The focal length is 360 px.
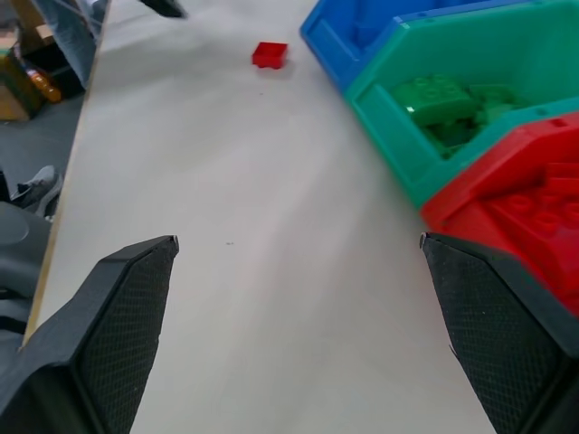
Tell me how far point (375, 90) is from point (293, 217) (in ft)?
0.353

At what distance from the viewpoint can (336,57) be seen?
0.969 ft

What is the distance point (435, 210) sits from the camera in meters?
0.203

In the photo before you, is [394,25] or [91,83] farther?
[91,83]

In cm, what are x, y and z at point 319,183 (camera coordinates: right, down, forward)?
(2.6, -2.4, 26.7)

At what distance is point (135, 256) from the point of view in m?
0.076

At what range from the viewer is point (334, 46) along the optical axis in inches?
11.87

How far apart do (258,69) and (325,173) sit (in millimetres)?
165

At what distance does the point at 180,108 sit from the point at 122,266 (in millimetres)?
284

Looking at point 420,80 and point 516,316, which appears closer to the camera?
point 516,316

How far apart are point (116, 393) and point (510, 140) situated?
0.642 feet

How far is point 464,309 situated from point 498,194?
13.9 centimetres

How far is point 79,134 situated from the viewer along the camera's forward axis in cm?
30.5

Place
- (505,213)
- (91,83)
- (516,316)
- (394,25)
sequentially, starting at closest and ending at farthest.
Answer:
(516,316), (505,213), (394,25), (91,83)

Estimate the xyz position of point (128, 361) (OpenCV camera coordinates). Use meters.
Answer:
(-0.030, 0.028, 0.068)

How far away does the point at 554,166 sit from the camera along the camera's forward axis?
186mm

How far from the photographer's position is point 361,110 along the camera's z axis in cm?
26.3

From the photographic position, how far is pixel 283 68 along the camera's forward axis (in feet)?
1.214

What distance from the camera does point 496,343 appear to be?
0.069 meters

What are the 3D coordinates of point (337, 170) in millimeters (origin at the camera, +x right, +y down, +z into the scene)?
(41, -35, 275)

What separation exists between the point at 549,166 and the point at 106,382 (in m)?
0.219

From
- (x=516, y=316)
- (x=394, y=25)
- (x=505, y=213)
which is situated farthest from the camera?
(x=394, y=25)

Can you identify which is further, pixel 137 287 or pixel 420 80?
pixel 420 80
